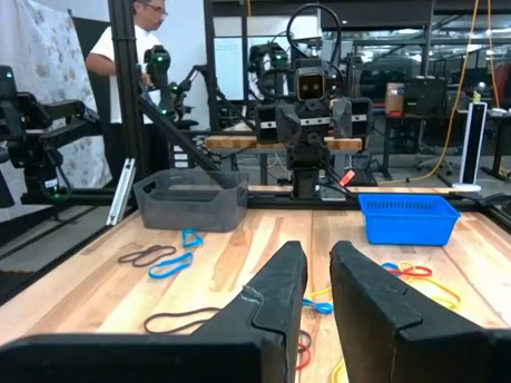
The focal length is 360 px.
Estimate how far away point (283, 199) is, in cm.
78.2
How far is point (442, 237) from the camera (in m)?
0.578
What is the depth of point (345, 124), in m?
0.573
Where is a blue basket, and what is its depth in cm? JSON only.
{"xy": [409, 218], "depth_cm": 57.5}
